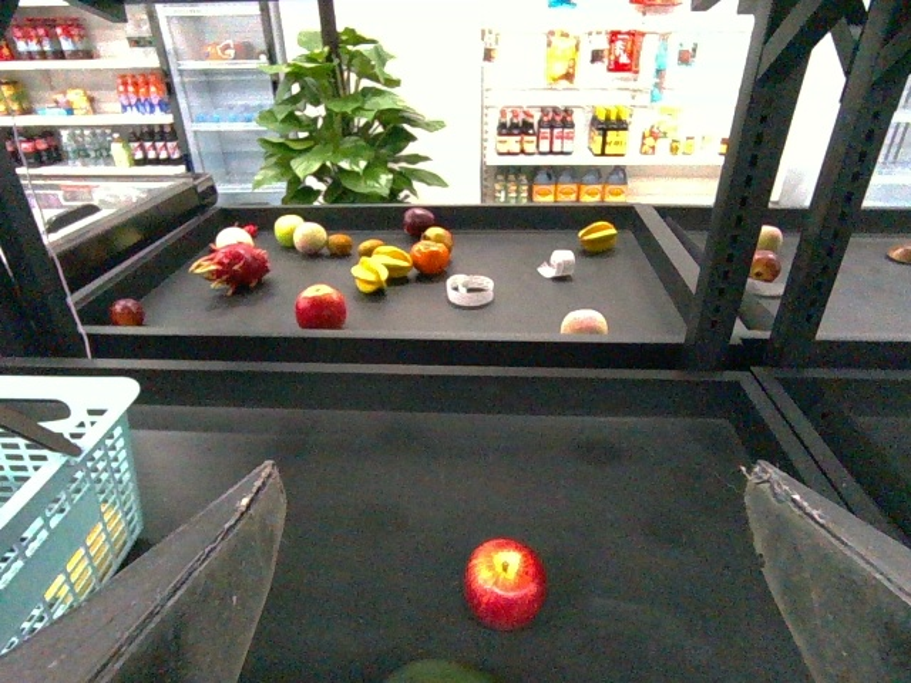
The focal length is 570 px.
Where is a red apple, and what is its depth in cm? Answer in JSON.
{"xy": [504, 584], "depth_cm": 52.6}
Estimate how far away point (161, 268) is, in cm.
129.8
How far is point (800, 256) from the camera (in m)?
0.764
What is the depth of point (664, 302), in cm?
113.3
